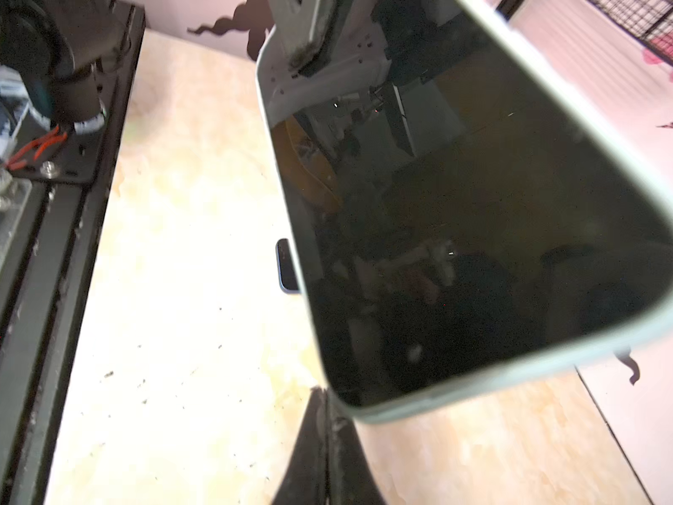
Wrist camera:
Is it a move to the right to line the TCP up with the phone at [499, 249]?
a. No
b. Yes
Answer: b.
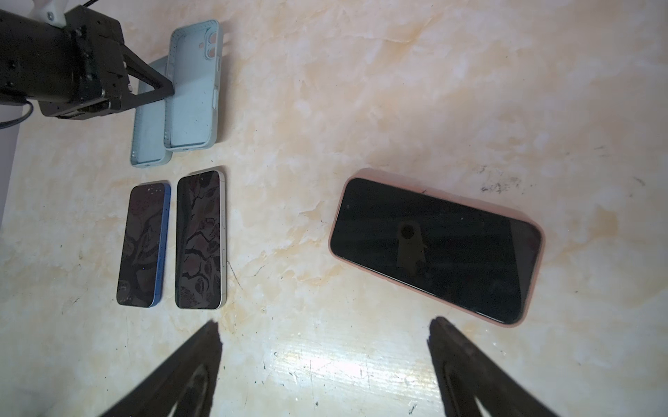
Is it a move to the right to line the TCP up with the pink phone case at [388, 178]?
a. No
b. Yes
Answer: b.
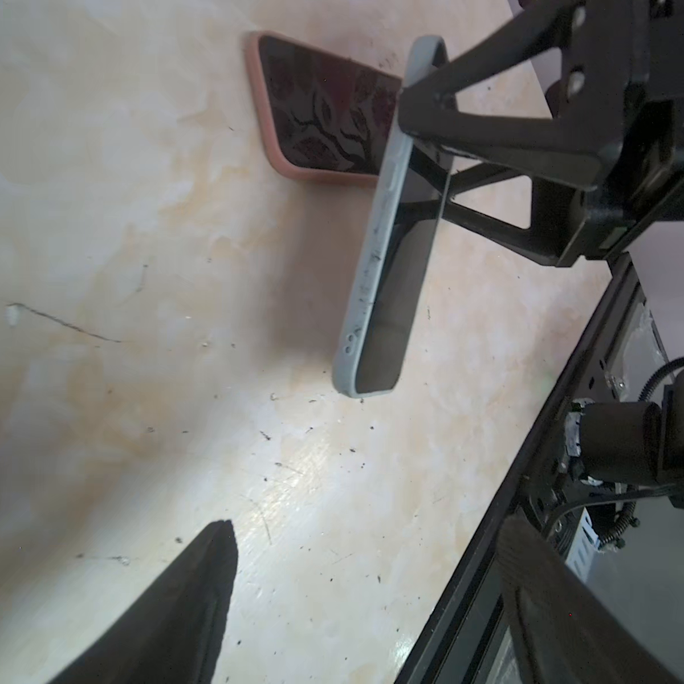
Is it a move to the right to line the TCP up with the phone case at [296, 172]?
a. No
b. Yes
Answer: a.
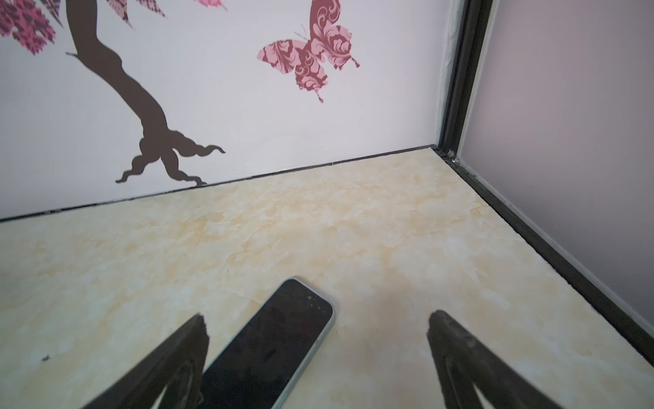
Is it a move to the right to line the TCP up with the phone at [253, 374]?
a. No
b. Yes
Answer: a.
